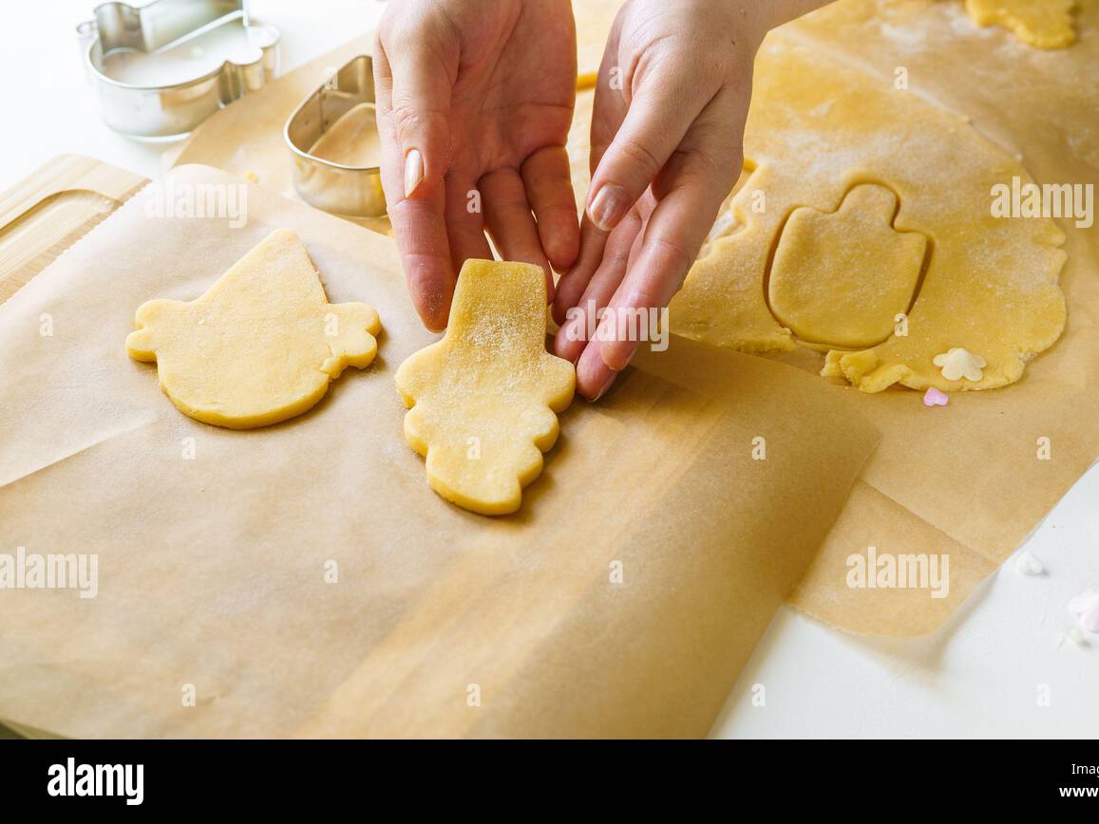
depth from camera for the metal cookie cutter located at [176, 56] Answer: 33.6 inches
